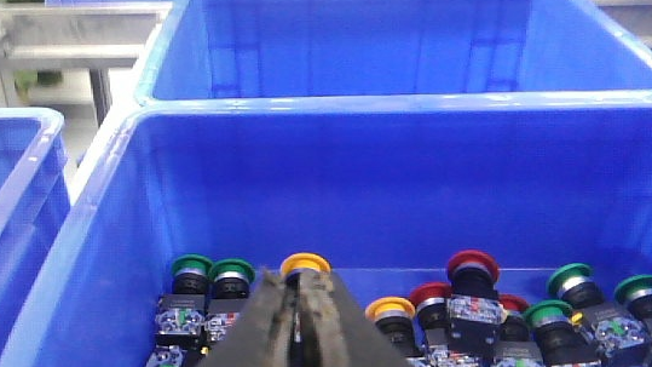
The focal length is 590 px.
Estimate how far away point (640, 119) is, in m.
0.434
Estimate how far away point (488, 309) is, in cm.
40.9
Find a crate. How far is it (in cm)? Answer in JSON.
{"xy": [448, 40], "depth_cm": 69.6}
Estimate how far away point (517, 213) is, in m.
0.480
